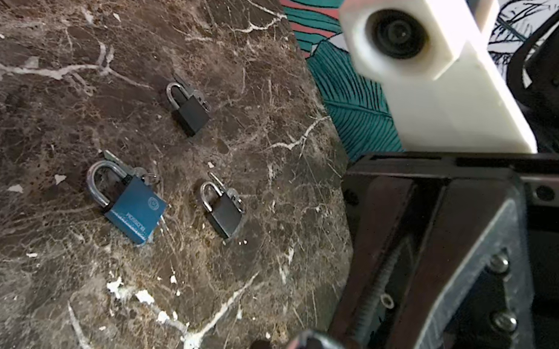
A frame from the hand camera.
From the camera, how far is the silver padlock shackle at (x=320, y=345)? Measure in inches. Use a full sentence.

From where the picture was taken, the silver padlock shackle at (x=320, y=345) is about 3.7 inches away.

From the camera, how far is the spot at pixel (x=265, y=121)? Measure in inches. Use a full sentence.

From where the picture was taken, the spot at pixel (x=265, y=121) is about 20.2 inches away.

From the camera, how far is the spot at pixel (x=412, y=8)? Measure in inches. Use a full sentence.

From where the picture was taken, the spot at pixel (x=412, y=8) is about 4.5 inches away.

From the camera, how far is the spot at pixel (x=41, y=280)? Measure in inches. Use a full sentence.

From where the picture was taken, the spot at pixel (x=41, y=280) is about 10.2 inches away.

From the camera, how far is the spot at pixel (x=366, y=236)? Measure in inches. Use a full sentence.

From where the picture was taken, the spot at pixel (x=366, y=236) is about 5.8 inches away.

